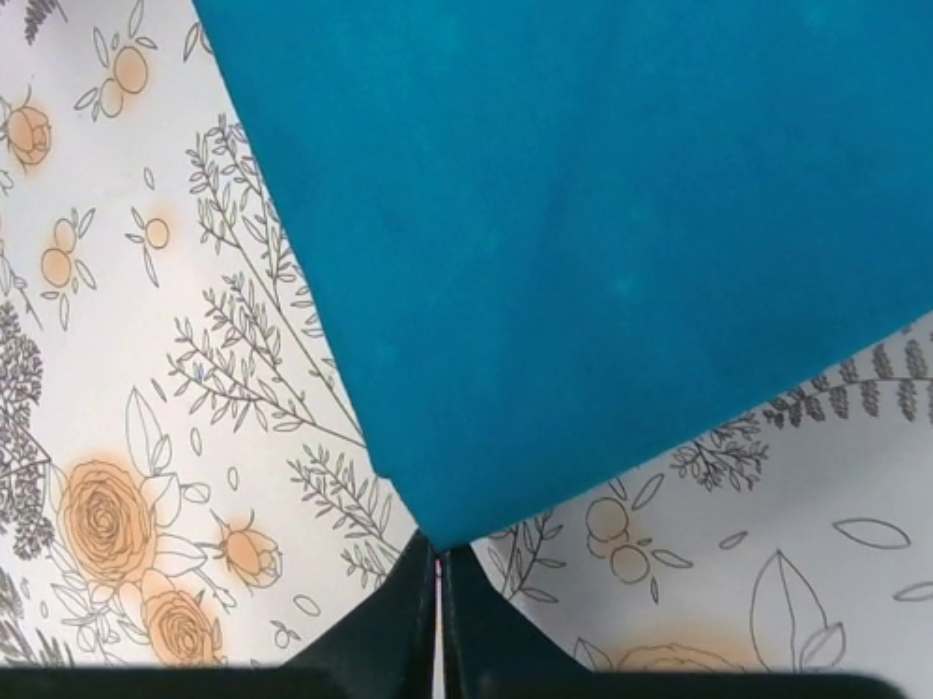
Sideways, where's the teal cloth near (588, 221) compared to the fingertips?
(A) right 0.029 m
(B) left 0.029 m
A
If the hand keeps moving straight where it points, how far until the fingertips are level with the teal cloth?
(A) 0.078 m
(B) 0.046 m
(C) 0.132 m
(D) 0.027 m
B
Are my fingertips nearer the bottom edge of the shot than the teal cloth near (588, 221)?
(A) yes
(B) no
A
